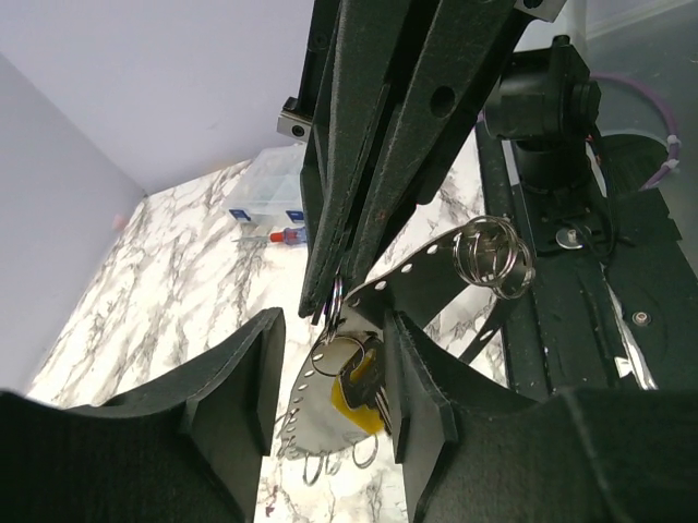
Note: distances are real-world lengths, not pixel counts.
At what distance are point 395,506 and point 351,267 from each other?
0.862 ft

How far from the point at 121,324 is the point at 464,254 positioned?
0.65 meters

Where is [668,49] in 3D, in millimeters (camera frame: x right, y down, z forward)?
(375, -258, 503)

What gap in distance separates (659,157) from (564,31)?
0.577 ft

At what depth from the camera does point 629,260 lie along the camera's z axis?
36.3 centimetres

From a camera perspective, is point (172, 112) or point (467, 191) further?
point (172, 112)

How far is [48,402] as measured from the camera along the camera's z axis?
1.983 ft

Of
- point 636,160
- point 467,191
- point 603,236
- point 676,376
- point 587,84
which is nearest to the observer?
point 676,376

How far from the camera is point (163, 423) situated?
60 millimetres

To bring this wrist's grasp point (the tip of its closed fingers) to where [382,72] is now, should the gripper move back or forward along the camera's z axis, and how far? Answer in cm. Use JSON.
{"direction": "back", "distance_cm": 2.2}

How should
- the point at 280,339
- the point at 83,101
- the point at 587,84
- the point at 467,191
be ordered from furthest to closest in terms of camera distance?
the point at 83,101
the point at 467,191
the point at 587,84
the point at 280,339

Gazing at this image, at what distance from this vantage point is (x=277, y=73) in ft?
2.31

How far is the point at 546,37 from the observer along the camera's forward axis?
0.34 m

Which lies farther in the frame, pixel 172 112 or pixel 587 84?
pixel 172 112

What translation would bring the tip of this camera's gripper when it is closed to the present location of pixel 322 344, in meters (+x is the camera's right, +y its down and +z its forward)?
(-0.004, 0.010, 0.006)

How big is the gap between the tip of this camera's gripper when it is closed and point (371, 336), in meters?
0.02

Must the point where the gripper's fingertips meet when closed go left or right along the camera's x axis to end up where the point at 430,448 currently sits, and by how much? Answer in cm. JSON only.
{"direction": "right", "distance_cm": 2.0}

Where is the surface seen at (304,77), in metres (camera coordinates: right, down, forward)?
(-0.020, -0.080, 0.181)

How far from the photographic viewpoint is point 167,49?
692 mm

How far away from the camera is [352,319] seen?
0.15 m

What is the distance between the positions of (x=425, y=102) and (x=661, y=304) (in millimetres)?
307

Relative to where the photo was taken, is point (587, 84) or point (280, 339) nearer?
point (280, 339)

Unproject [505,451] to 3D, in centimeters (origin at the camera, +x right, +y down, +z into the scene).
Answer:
(1.7, 2.0, 4.7)

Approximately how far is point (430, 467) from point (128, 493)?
4.7 cm

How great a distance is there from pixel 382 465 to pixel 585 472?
349mm

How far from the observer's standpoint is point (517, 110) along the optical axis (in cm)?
35.6

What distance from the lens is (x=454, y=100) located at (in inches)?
5.12
